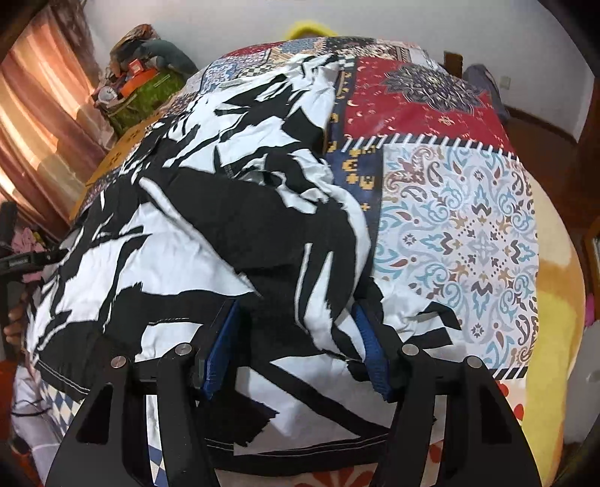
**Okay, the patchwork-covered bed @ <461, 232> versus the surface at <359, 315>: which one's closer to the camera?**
The surface at <359, 315>

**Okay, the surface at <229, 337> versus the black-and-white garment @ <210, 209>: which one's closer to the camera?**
The surface at <229, 337>

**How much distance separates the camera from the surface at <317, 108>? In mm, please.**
182mm

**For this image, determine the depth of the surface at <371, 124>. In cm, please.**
16.9cm

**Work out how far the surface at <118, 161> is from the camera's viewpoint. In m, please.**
0.607m

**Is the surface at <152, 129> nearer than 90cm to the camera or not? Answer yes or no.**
Yes

